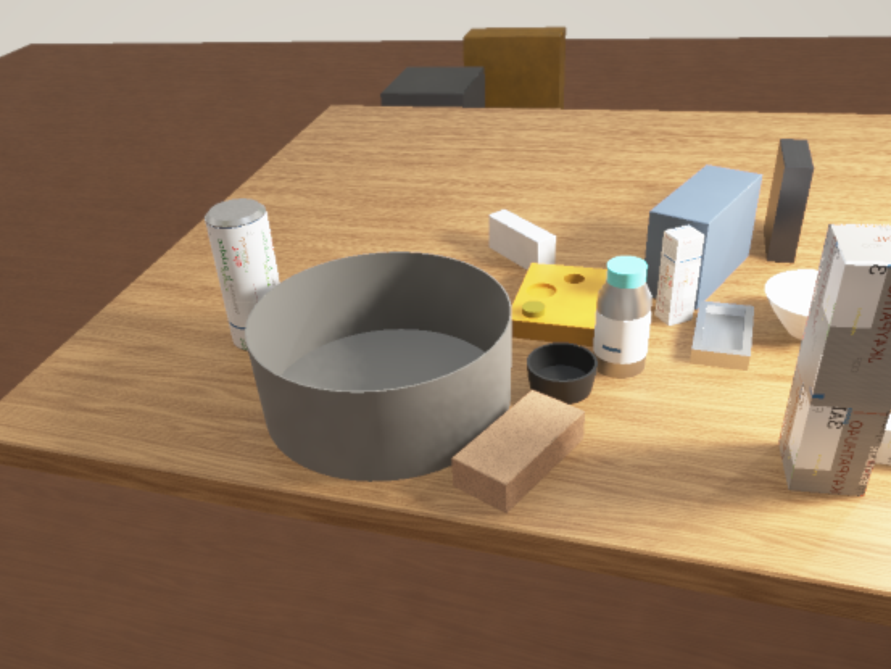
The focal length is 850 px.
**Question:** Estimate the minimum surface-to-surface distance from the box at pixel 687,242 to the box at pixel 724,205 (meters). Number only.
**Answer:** 0.006

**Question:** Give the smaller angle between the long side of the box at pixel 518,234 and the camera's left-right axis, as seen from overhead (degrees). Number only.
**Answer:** 57

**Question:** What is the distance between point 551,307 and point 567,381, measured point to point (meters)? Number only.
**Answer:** 0.125

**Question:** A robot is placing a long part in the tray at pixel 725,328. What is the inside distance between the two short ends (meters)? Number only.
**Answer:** 0.068

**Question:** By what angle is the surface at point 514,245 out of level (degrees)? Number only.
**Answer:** 90

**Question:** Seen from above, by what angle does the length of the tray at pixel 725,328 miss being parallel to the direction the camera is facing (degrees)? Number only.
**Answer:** 20

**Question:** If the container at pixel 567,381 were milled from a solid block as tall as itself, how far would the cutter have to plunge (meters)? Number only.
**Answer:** 0.020

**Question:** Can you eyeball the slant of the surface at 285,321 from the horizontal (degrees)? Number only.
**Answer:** 89

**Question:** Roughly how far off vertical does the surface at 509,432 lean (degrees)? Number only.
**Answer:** 90

